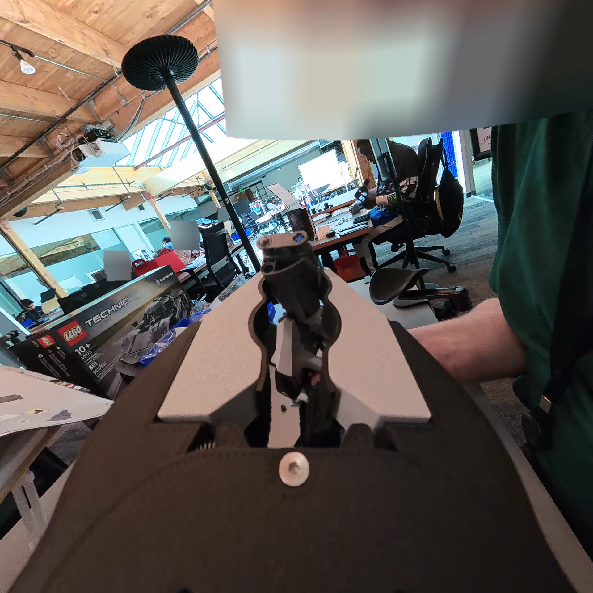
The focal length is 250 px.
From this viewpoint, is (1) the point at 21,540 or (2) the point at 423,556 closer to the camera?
(2) the point at 423,556

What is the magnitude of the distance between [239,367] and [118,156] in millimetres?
5349

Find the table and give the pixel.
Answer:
[395, 307]

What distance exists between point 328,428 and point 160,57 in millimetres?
1846

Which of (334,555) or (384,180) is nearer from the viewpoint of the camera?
(334,555)

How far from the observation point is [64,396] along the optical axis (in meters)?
0.380

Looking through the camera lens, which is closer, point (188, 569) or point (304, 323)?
point (188, 569)

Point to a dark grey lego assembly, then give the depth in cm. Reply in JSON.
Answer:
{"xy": [288, 273], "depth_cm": 11.3}

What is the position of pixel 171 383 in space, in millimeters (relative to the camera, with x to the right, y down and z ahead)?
(-35, 25, 70)

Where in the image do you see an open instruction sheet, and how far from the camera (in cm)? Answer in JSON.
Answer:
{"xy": [38, 401], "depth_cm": 35.6}

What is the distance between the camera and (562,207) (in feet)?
0.581

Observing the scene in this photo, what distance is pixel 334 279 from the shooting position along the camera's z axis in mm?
119

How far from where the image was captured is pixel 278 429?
388 mm

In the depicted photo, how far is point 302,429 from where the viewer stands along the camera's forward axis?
7.41 inches

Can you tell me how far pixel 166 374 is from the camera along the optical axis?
2.88 inches

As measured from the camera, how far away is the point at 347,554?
0.129 feet

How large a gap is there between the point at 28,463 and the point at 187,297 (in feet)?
1.886

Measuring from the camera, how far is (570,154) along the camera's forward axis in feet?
0.545

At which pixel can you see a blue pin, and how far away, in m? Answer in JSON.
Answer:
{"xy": [299, 238], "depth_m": 0.113}

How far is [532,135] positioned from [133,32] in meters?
4.713

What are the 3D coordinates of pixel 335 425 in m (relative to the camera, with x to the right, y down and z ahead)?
(0.026, 0.088, 0.169)
